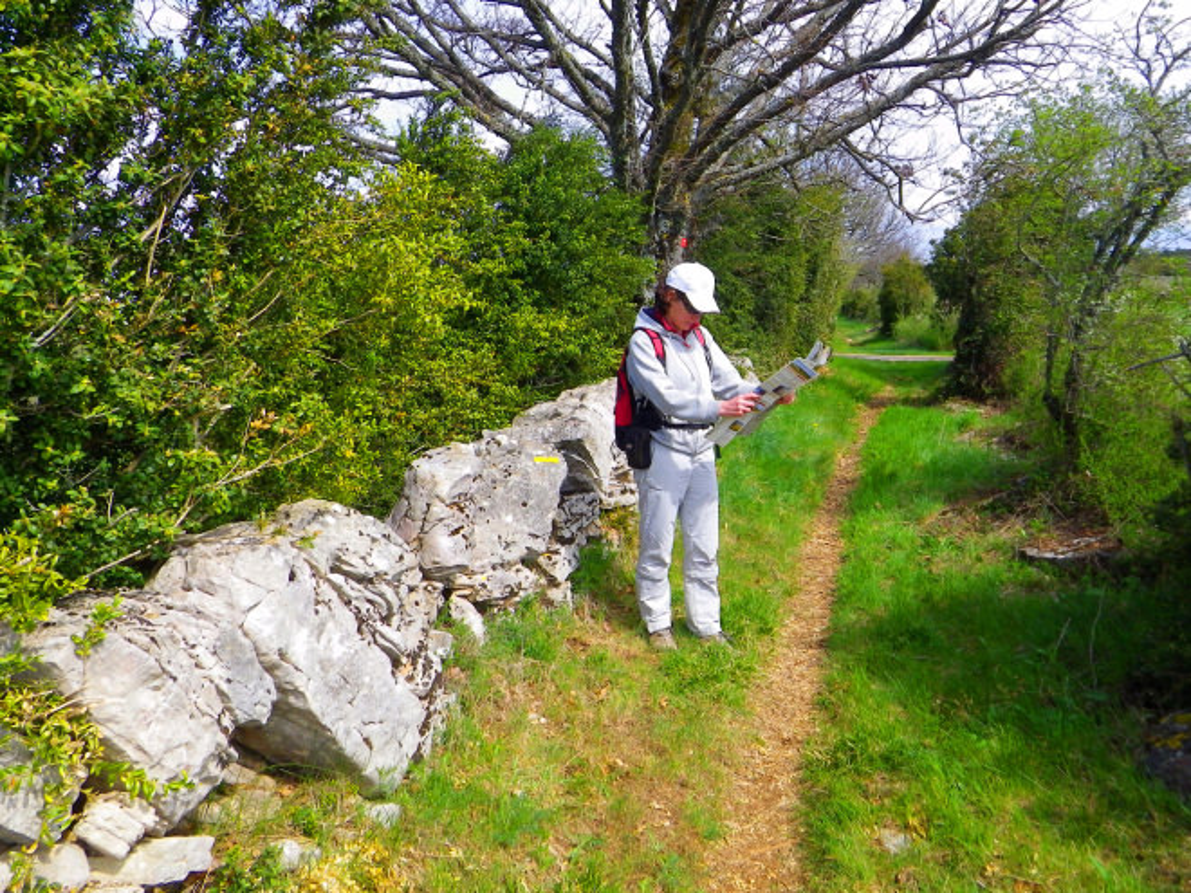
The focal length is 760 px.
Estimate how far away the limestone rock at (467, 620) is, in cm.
510.9
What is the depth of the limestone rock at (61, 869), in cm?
239.5
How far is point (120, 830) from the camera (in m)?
2.547
